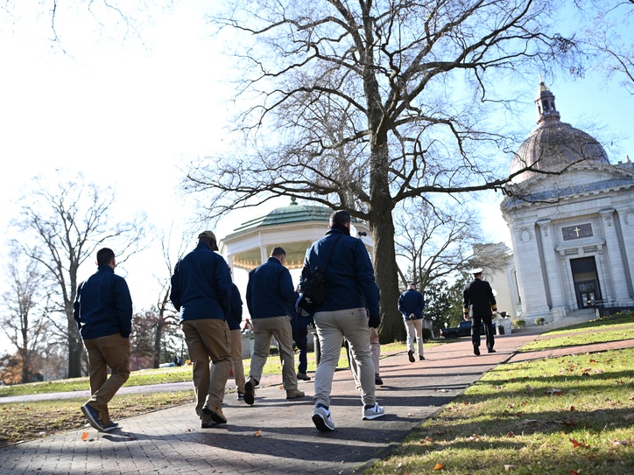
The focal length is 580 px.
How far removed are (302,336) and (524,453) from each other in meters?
7.10

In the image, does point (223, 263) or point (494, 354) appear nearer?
point (223, 263)

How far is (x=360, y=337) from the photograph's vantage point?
18.6 feet

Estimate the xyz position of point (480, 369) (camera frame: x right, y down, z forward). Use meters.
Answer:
(2.82, 2.28, 9.89)

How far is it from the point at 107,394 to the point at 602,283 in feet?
187

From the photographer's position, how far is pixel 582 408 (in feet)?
15.8

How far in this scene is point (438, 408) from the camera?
5.90 meters

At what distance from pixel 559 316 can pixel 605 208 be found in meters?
11.3

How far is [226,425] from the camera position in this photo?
6.38 m

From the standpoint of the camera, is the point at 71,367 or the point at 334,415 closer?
the point at 334,415

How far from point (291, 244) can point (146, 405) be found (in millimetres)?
24470

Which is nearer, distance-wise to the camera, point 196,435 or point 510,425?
point 510,425

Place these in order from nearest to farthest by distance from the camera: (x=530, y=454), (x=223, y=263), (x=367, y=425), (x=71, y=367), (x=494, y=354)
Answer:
(x=530, y=454) → (x=367, y=425) → (x=223, y=263) → (x=494, y=354) → (x=71, y=367)

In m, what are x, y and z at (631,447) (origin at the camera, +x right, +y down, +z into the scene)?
(1.85, 1.23, 3.35)

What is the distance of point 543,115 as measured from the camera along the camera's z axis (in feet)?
225

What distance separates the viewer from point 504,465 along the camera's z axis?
335 cm

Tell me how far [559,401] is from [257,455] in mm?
2837

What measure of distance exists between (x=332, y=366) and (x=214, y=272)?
192 centimetres

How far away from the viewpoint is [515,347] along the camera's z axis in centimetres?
1591

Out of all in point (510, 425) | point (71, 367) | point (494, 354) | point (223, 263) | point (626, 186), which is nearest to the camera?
point (510, 425)

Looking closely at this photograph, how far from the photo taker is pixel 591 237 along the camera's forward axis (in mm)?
56229

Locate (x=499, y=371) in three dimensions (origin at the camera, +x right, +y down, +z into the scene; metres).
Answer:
(2.88, 2.11, 9.04)

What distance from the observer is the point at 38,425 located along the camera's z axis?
764 cm
